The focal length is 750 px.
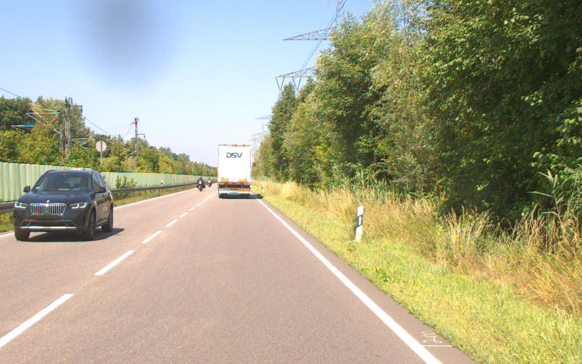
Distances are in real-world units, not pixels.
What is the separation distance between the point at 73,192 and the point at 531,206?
11.3 meters

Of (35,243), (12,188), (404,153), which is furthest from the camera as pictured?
(404,153)

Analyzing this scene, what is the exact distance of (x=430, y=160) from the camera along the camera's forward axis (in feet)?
94.6

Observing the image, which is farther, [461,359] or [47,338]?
[47,338]

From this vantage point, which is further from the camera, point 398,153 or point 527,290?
point 398,153

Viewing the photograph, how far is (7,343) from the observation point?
685 cm

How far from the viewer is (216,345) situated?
6.91 m

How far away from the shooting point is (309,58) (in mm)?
43421

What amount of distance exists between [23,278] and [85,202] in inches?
303

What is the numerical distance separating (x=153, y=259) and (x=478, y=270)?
19.2 feet

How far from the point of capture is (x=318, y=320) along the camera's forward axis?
824cm

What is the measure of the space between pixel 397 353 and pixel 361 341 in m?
0.60

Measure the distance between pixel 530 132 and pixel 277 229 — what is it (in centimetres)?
937

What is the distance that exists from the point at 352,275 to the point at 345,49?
954 inches

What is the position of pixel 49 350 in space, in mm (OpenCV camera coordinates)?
(-2147, 1425, 6633)

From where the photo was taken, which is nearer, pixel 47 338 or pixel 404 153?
pixel 47 338

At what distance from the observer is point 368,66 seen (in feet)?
112

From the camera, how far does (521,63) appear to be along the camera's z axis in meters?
14.9

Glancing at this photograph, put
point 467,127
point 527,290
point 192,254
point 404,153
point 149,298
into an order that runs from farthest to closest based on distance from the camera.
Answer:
point 404,153, point 467,127, point 192,254, point 527,290, point 149,298

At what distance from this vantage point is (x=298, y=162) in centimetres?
7319

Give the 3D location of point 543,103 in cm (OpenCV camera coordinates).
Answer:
(496, -147, 1504)

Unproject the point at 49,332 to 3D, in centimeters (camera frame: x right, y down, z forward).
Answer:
(-239, 142, 739)

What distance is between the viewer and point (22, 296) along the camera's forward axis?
956 cm
